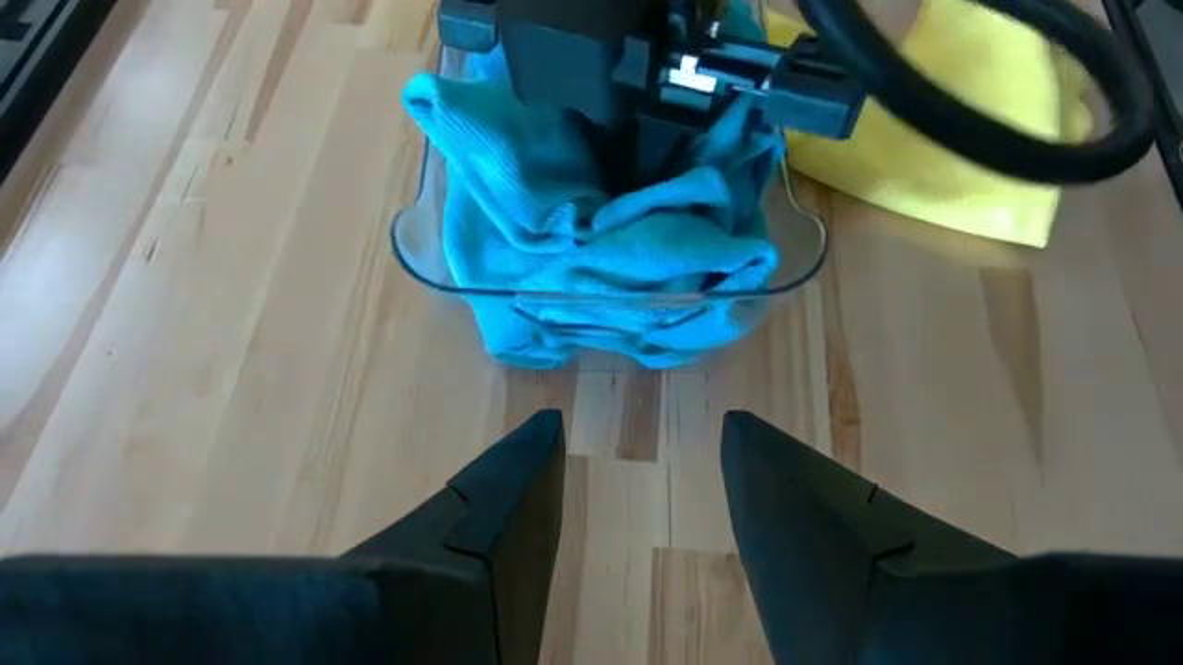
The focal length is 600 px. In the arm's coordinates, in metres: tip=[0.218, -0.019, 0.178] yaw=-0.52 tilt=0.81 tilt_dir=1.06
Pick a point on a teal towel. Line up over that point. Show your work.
Teal towel: pixel (540, 233)
Spot straight below the gripper: (622, 559)
Gap right in the picture ≈ -0.034 m
Gap up in the picture ≈ 0.118 m
Picture right, in the arm's axes = (cos(yaw), sin(yaw)) = (cos(-0.52), sin(-0.52)) = (0.868, -0.497)
Picture up, in the arm's axes = (-sin(yaw), cos(yaw)) = (0.497, 0.868)
Move = gap right · picture right + gap up · picture up = -0.034 · (0.868, -0.497) + 0.118 · (0.497, 0.868) = (0.029, 0.119) m
Target = tip + move = (0.218, -0.019) + (0.029, 0.119) = (0.247, 0.100) m
Distance to move = √(0.029² + 0.119²) = 0.122 m
Lined up before the move (within 0.02 m)? 0.122 ≥ 0.02, so no
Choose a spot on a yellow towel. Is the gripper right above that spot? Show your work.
Yellow towel: pixel (980, 54)
Spot straight below the gripper: (622, 559)
Gap right in the picture ≈ 0.221 m
Gap up in the picture ≈ 0.283 m
Picture right, in the arm's axes = (cos(yaw), sin(yaw)) = (cos(-0.52), sin(-0.52)) = (0.868, -0.497)
Picture up, in the arm's axes = (-sin(yaw), cos(yaw)) = (0.497, 0.868)
Move = gap right · picture right + gap up · picture up = 0.221 · (0.868, -0.497) + 0.283 · (0.497, 0.868) = (0.332, 0.136) m
Target = tip + move = (0.218, -0.019) + (0.332, 0.136) = (0.550, 0.117) m
Distance to move = √(0.332² + 0.136²) = 0.359 m
Lined up (within 0.02 m)? 0.359 ≥ 0.02, so no
